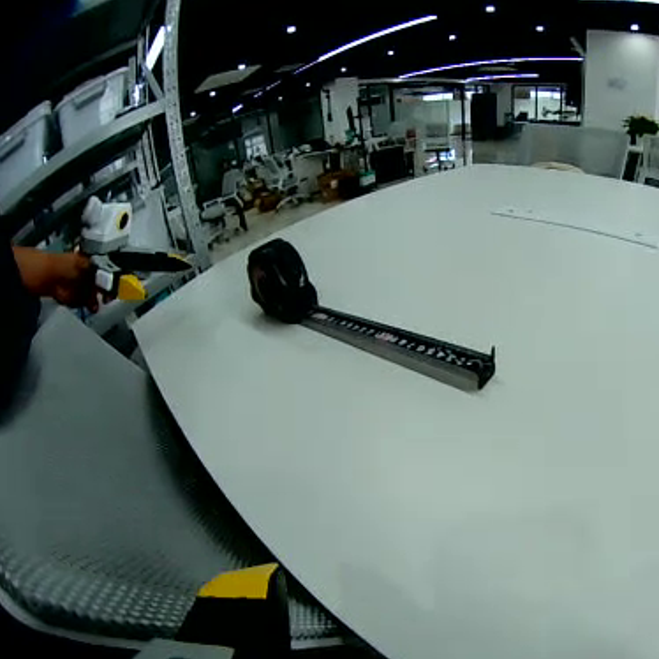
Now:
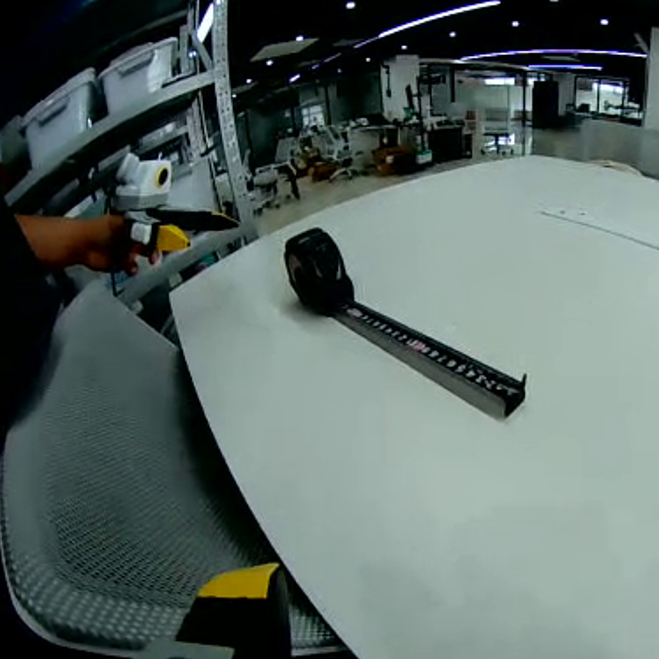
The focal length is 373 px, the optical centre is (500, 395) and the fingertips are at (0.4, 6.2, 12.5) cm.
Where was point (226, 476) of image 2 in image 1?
[210, 484]
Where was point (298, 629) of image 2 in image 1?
[298, 620]
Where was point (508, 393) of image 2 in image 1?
[479, 366]
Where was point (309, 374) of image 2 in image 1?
[280, 376]
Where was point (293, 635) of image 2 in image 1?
[293, 626]
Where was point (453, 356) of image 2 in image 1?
[422, 342]
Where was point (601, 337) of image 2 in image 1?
[562, 313]
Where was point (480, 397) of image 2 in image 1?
[451, 375]
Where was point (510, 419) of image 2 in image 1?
[484, 391]
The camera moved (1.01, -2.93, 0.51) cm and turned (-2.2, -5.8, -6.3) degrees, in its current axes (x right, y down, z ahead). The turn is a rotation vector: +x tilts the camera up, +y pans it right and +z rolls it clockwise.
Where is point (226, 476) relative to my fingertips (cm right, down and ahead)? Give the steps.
In image 1: (210, 484)
Lens distortion: too large to triangulate
Estimated depth ≈ 23.6 cm
Right of the camera ≈ -22.1 cm
Down from the camera ≈ 6.5 cm
From the fingertips = (right, down, depth) − fingertips = (-22.1, 6.5, 23.6) − (0.4, 6.2, 12.5) = (-22.5, 0.3, 11.1) cm
Between the fingers? no
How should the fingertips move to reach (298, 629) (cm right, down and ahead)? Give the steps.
In image 1: (298, 620)
Lens distortion: too large to triangulate
Estimated depth ≈ 14.9 cm
Right of the camera ≈ -10.8 cm
Down from the camera ≈ 12.6 cm
From the fingertips = (right, down, depth) − fingertips = (-10.8, 12.6, 14.9) − (0.4, 6.2, 12.5) = (-11.2, 6.4, 2.4) cm
Between the fingers? no
